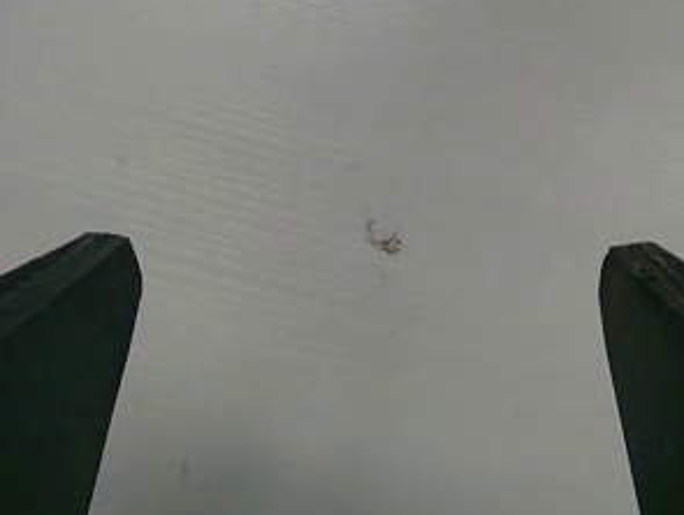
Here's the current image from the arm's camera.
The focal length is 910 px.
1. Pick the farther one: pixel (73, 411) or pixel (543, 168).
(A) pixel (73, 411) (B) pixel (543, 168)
B
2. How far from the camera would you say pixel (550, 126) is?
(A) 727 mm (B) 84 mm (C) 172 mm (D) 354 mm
D
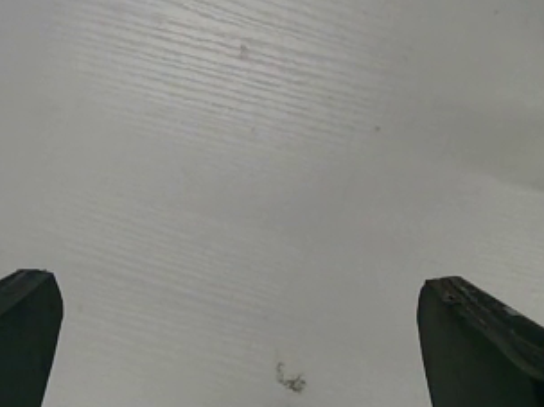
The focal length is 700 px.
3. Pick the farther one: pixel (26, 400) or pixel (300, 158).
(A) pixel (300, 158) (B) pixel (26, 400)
A
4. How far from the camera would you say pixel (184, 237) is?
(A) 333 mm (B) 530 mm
A
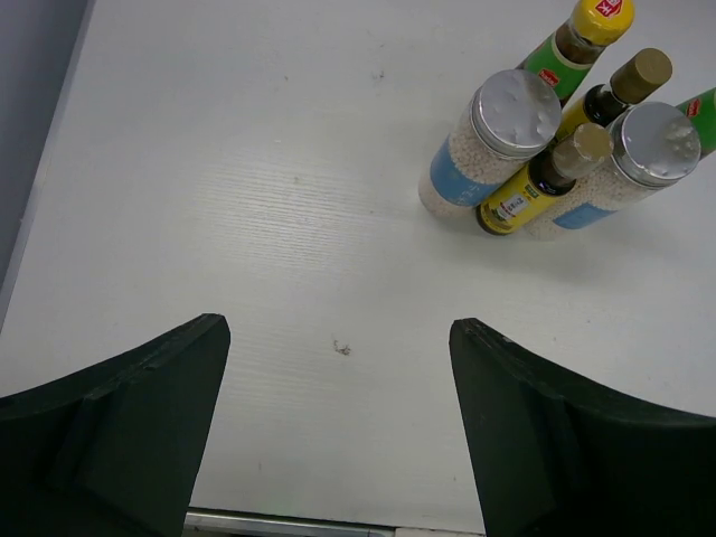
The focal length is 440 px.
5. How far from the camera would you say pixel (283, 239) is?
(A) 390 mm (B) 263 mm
A
